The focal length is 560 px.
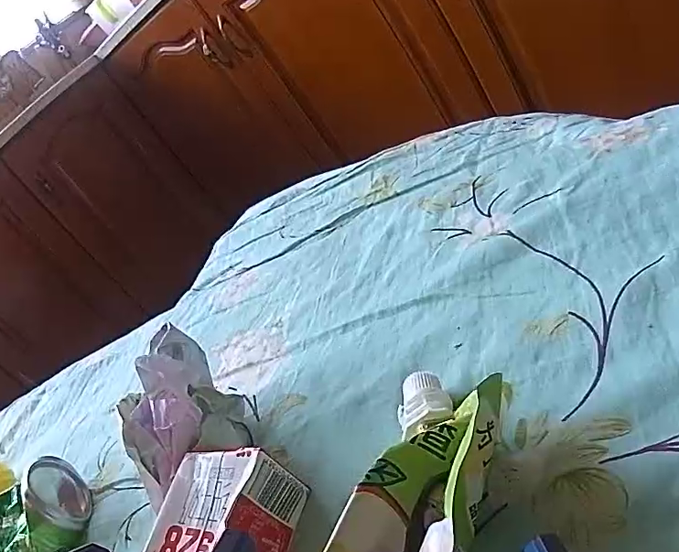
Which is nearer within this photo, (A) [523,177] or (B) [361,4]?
(A) [523,177]

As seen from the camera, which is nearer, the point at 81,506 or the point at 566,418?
the point at 566,418

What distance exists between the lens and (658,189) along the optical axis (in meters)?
0.23

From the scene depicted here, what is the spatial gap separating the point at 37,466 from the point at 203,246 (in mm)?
1275

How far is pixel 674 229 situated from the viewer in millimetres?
205

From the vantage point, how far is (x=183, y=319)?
1.346ft

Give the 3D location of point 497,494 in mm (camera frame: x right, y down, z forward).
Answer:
(49, 67, 162)

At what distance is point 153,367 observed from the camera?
23.4 centimetres

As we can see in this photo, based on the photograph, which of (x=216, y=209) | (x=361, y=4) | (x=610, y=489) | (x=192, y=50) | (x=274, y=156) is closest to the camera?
(x=610, y=489)

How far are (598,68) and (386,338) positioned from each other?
66.2cm

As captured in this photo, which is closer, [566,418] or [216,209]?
[566,418]

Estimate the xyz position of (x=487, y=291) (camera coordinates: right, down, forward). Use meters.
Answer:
(0.065, 0.006, 0.242)

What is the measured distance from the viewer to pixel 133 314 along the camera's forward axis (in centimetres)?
140.7

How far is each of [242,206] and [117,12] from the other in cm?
74.0

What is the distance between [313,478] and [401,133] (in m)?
0.89

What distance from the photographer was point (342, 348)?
0.887 feet

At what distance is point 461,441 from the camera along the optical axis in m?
0.15

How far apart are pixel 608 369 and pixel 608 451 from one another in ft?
0.11

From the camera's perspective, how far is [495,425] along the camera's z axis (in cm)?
16.0

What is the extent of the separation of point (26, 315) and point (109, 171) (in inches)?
16.32

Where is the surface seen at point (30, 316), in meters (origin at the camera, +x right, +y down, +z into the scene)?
(-0.750, 0.062, 1.225)

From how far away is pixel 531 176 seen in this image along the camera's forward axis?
0.29 m

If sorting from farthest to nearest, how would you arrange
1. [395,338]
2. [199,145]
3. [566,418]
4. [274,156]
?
[199,145] > [274,156] > [395,338] > [566,418]
